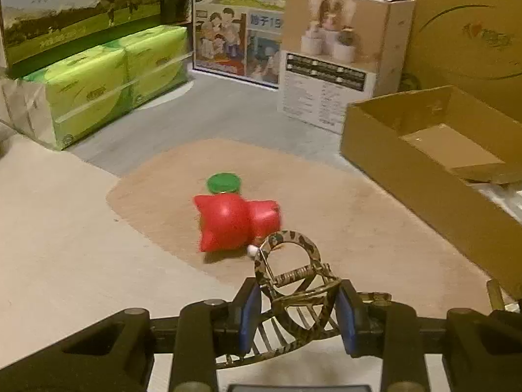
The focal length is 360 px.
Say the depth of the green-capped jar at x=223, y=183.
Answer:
It's about 31.4 cm away.
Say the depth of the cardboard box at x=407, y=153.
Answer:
It's about 33.3 cm away.
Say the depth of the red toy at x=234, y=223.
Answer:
It's about 27.5 cm away.
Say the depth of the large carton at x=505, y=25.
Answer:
It's about 40.4 cm away.
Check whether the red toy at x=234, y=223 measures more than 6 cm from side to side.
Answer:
no
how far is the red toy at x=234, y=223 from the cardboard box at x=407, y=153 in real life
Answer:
It comes to 17.5 cm.
